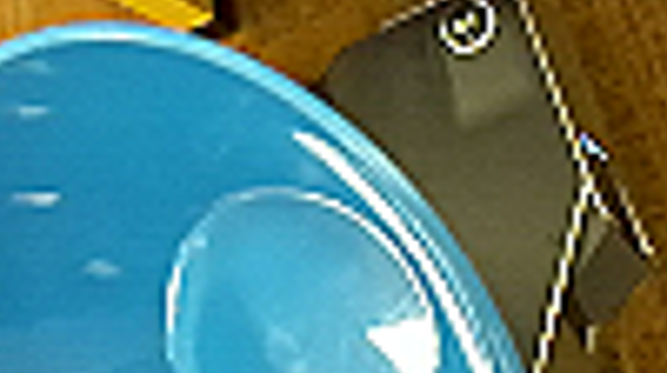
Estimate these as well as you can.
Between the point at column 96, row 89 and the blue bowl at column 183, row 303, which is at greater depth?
the blue bowl at column 183, row 303
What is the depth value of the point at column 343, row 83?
approximately 64.0 centimetres
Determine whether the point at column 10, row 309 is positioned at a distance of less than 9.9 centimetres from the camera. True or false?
false
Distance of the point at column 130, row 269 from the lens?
approximately 20.1 centimetres
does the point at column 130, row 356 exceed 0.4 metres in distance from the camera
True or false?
false
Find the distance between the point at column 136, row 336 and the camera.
approximately 20.4 centimetres
